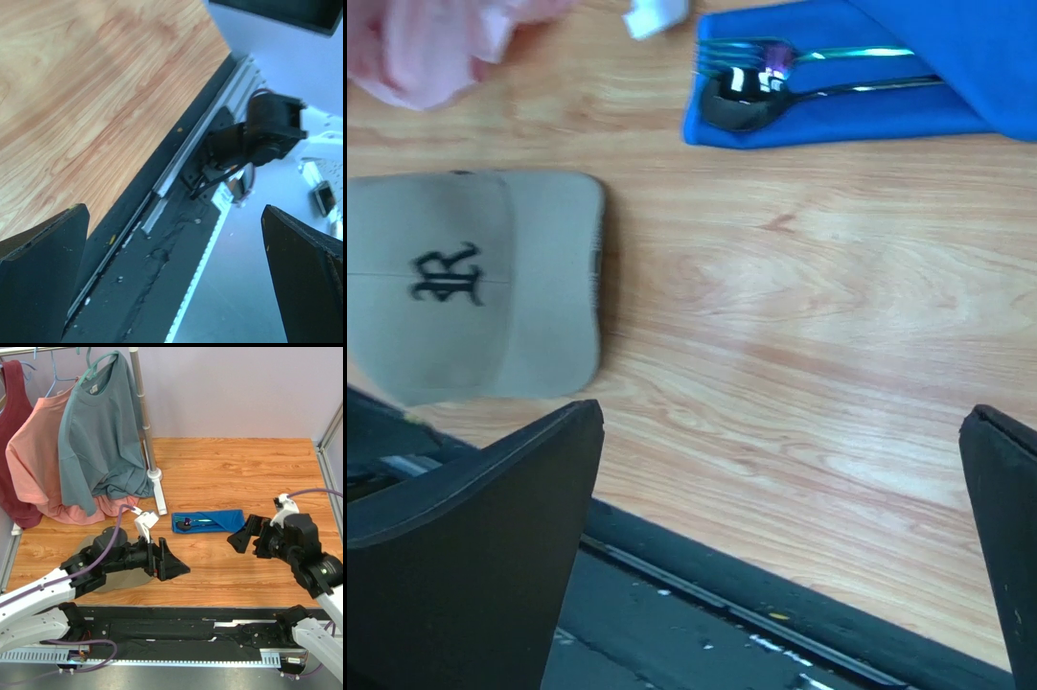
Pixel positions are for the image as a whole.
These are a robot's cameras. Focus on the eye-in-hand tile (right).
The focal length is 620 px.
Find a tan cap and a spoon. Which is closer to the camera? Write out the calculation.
Tan cap: pixel (463, 302), depth ≈ 42.0 cm
Spoon: pixel (739, 104), depth ≈ 34.7 cm
Depths: 34.7 < 42.0
Closer: spoon
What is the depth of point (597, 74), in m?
0.445
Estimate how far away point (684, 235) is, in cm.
40.2
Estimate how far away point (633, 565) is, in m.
0.419
